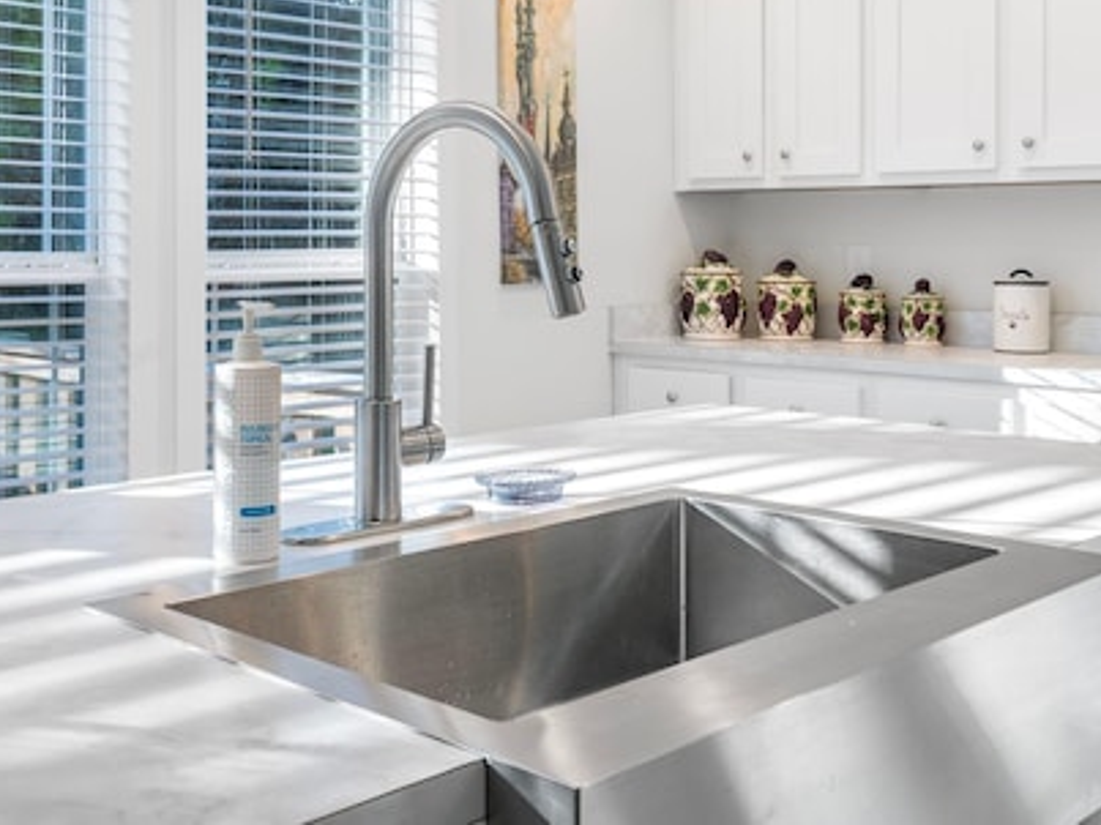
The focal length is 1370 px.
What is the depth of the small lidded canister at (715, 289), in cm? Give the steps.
Opposite edges: (710, 249), (710, 340)
True size: about 28.9 cm
Size in pixels = 340 - 249 = 91 px
Distance from the camera = focal length * true size / size in pixels = 1370 * 28.9 / 91 = 435.1 cm
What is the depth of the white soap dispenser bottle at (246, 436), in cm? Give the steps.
Opposite edges: (248, 301), (246, 570)
True size: about 23.5 cm
Size in pixels = sqrt((248 - 246)^2 + (570 - 301)^2) = 269 px
Distance from the camera = focal length * true size / size in pixels = 1370 * 23.5 / 269 = 119.7 cm
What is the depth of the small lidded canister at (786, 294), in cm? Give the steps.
Opposite edges: (786, 258), (786, 340)
True size: about 25.6 cm
Size in pixels = 340 - 258 = 82 px
Distance from the camera = focal length * true size / size in pixels = 1370 * 25.6 / 82 = 427.7 cm
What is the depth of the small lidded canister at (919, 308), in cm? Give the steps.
Opposite edges: (922, 277), (922, 346)
True size: about 20.2 cm
Size in pixels = 346 - 277 = 69 px
Distance from the camera = focal length * true size / size in pixels = 1370 * 20.2 / 69 = 401.1 cm
